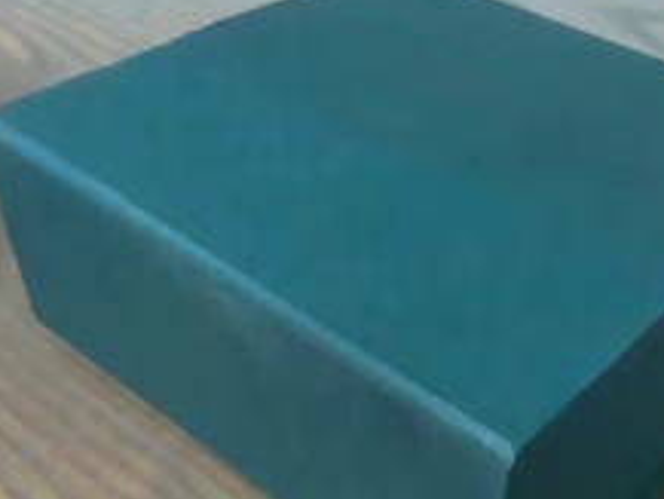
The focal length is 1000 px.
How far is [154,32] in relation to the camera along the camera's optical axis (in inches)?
22.24

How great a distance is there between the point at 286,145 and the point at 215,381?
0.233 ft

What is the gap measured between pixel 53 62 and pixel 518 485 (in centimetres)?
40.1

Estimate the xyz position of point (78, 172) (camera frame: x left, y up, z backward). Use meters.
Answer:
(0.067, 0.020, -0.289)

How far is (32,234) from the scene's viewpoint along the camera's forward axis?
1.059 ft

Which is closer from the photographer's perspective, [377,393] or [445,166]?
[377,393]

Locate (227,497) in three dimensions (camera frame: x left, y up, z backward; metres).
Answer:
(0.031, -0.074, -0.301)

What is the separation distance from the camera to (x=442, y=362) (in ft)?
0.717

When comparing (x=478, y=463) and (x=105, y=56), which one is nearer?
(x=478, y=463)

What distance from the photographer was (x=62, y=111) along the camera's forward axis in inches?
12.45

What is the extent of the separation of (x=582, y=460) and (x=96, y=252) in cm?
14.9

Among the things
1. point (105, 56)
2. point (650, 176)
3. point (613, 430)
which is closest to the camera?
point (613, 430)

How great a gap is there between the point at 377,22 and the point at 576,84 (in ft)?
0.258

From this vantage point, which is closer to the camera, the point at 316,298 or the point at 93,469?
the point at 316,298

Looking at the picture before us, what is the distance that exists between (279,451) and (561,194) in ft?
0.342

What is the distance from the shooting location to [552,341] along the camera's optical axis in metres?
0.222

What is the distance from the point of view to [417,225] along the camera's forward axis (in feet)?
0.858

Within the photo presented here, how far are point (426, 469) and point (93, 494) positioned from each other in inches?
4.99

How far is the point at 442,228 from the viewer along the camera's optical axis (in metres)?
0.260

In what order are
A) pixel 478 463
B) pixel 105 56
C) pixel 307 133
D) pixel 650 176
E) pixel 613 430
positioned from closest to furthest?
pixel 478 463, pixel 613 430, pixel 650 176, pixel 307 133, pixel 105 56

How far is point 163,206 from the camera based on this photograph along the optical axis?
0.899ft

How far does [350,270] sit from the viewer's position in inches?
9.74

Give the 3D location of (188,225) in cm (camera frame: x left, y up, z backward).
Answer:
(3.6, 0.6, -26.7)
